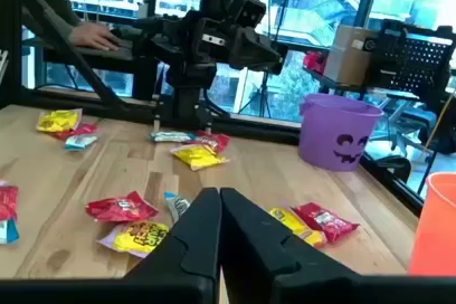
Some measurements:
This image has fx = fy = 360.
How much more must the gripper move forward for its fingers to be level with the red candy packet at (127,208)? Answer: 25.7 cm forward.
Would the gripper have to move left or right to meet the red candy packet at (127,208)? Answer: My answer: left.
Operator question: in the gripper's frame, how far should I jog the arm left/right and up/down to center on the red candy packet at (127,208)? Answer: Move 7.8 cm left and 15.7 cm down.
